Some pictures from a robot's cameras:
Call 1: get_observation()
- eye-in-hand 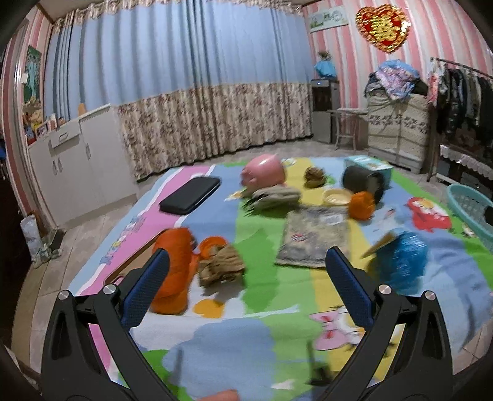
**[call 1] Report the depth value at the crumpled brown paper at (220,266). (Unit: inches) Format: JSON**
{"value_in": 7.1}

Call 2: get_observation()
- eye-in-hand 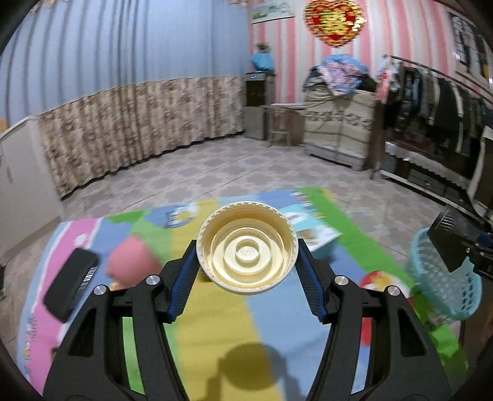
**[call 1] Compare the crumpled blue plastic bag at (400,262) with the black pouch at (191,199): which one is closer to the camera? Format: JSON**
{"value": "crumpled blue plastic bag"}

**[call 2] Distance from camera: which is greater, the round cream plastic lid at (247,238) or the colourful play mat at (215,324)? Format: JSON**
{"value": "colourful play mat"}

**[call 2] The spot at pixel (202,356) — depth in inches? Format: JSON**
{"value_in": 6.0}

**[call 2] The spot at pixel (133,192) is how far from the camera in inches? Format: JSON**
{"value_in": 56.5}

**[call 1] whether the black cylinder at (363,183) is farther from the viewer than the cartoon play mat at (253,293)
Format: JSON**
{"value": true}

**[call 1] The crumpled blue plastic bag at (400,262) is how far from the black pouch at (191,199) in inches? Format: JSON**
{"value_in": 14.2}

